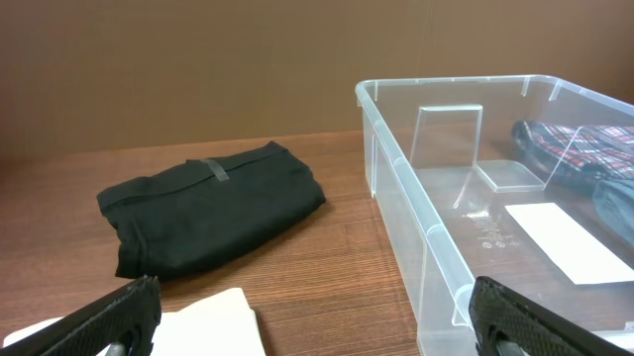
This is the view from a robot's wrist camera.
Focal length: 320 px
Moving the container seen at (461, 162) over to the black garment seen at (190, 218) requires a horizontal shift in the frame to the left.
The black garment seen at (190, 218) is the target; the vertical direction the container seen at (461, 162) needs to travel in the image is down.
